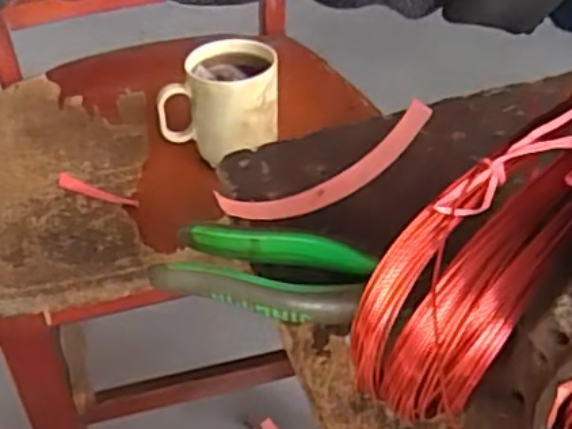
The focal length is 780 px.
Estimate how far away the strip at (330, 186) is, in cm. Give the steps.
Edges: (220, 209), (432, 110)
Real span ≈ 13.3 cm
Apparent span = sqrt((432 - 220)^2 + (209 - 110)^2) = 234 px
Distance from the camera = focal length * real span / apparent span = 780 * 13.3 / 234 = 44.3 cm
